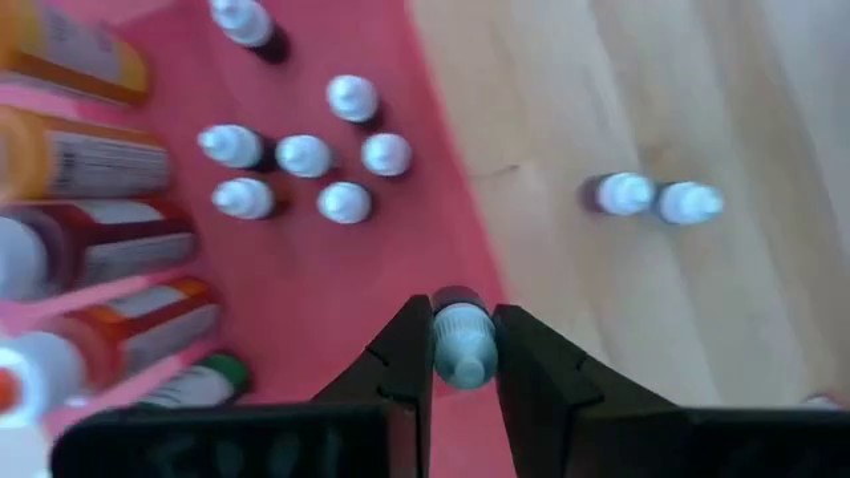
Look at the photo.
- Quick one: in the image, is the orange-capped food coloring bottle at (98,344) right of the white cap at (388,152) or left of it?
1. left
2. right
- 1
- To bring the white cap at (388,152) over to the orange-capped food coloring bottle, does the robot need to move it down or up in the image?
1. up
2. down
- 2
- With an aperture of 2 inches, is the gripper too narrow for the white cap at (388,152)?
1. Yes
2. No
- 2
